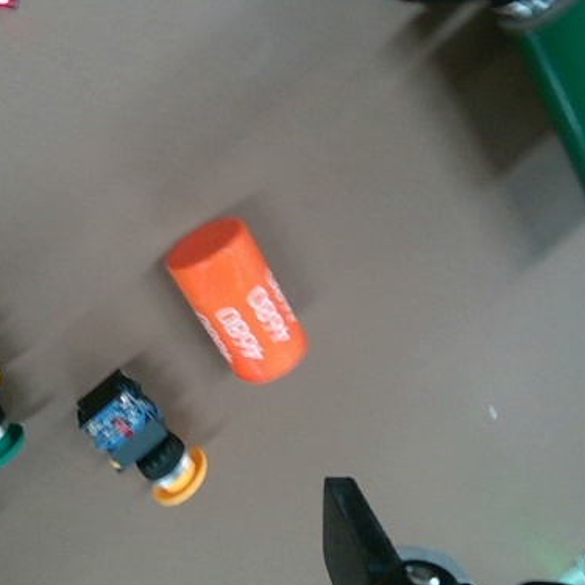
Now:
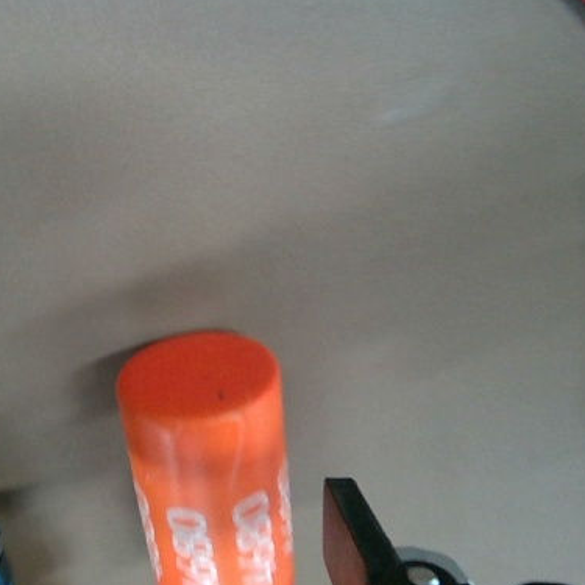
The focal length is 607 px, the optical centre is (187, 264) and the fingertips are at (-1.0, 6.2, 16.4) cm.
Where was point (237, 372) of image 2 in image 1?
[221, 232]
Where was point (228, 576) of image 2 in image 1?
[262, 338]
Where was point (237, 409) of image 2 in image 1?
[227, 246]
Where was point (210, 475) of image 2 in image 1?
[227, 285]
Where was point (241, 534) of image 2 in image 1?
[257, 312]
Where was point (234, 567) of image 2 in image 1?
[263, 331]
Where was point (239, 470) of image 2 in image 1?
[241, 277]
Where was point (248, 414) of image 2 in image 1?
[234, 247]
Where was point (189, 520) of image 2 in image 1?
[228, 314]
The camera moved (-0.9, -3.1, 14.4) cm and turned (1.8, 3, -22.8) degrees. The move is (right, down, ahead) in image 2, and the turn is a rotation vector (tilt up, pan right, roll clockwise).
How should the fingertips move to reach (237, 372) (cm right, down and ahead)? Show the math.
In image 1: (221, 232)
Lens distortion: small
Corrected for the turn = (221, 232) rotated by (-1.8, -3, 22.8) degrees = (196, 260)
Parallax in y = 260 − 372 = -112 px
Pixels from centre = 260 − 264 = -4 px
Depth = (focal length × move down − pixels from centre × move ahead) ÷ parallax = (607 × (-3.1) − (-4) × 14.4) ÷ (-112) = (-1881.7 − (-57.6)) ÷ (-112) = -1824.1 ÷ (-112) = 16.3 cm
Right of the camera = (x − centre x) × depth ÷ focal length = (237 − 187) × 16.3 ÷ 607 = 1.3 cm
Down from the camera = (y − centre y) × depth ÷ focal length = (372 − 264) × 16.3 ÷ 607 = 2.9 cm
From the fingertips = (right, down, depth) − fingertips = (1.3, 2.9, 16.3) − (-1.0, 6.2, 16.4) = (2.3, -3.3, -0.1) cm
If I closed now, would that point be between the fingertips? no
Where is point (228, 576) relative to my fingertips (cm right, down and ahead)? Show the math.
In image 1: (262, 338)
Lens distortion: small
Corrected for the turn = (262, 338) rotated by (-1.8, -3, 22.8) degrees = (193, 374)
Parallax in y = 374 − 576 = -202 px
Pixels from centre = 374 − 264 = 110 px
Depth = (focal length × move down − pixels from centre × move ahead) ÷ parallax = (607 × (-3.1) − 110 × 14.4) ÷ (-202) = (-1881.7 − 1584) ÷ (-202) = -3465.7 ÷ (-202) = 17.2 cm
Right of the camera = (x − centre x) × depth ÷ focal length = (228 − 187) × 17.2 ÷ 607 = 1.2 cm
Down from the camera = (y − centre y) × depth ÷ focal length = (576 − 264) × 17.2 ÷ 607 = 8.8 cm
From the fingertips = (right, down, depth) − fingertips = (1.2, 8.8, 17.2) − (-1.0, 6.2, 16.4) = (2.2, 2.6, 0.8) cm
If I closed now, would that point be between the fingertips? no
